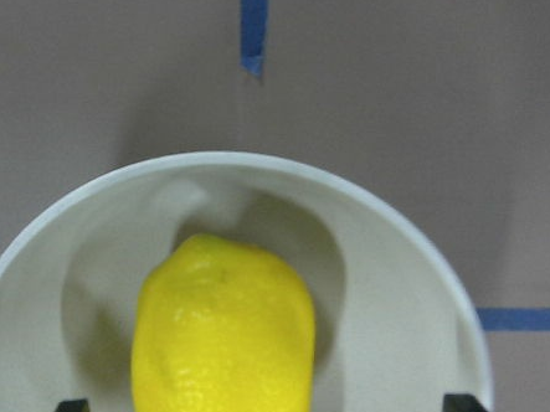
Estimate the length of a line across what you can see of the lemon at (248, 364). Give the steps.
True size ≈ 5.8 cm
Endpoints: (131, 357), (312, 369)
Size in the image = √((312 − 131)² + (369 − 357)²) = 181 px
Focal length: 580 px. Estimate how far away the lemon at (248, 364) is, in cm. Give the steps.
Depth = focal length × true size ÷ size in the image = 580 × 5.8 ÷ 181 = 18.6 cm
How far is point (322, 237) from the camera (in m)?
0.216
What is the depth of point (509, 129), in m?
0.210
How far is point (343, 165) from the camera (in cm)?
21.7
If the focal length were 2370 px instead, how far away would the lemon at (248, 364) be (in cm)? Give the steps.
Depth = focal length × true size ÷ size in the image = 2370 × 5.8 ÷ 181 = 75.9 cm
